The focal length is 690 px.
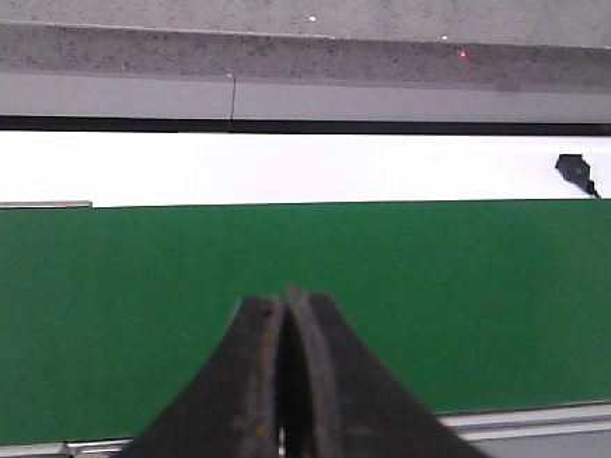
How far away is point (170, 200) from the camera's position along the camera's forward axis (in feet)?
1.72

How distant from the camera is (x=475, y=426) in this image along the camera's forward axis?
0.33 metres

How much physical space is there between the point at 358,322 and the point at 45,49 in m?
0.34

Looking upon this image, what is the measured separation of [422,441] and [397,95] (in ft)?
1.83

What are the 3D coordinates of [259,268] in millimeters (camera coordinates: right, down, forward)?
(-25, 21, 380)

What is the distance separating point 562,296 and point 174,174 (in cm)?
30.3

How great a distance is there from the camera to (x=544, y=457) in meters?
0.39

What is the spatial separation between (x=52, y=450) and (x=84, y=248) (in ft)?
0.39

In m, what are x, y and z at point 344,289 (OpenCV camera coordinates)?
(0.021, 0.032, 0.375)

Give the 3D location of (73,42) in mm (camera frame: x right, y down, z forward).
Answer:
(-179, -144, 521)

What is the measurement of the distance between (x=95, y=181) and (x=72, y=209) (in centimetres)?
13.8

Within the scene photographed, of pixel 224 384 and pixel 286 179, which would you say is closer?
pixel 224 384

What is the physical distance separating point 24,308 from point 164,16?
0.975ft

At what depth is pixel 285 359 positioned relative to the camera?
0.10m

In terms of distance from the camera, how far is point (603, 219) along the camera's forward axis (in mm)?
452

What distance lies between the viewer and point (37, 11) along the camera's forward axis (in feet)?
1.71

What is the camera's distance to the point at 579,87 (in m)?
0.62

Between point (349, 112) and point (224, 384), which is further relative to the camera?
point (349, 112)

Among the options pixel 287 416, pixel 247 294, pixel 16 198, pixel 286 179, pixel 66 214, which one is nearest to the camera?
pixel 287 416

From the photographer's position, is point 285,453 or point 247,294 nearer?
point 285,453

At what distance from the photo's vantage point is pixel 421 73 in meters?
0.59

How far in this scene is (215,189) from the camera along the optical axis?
540mm

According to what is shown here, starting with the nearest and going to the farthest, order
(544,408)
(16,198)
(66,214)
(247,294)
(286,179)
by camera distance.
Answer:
(544,408) < (247,294) < (66,214) < (16,198) < (286,179)
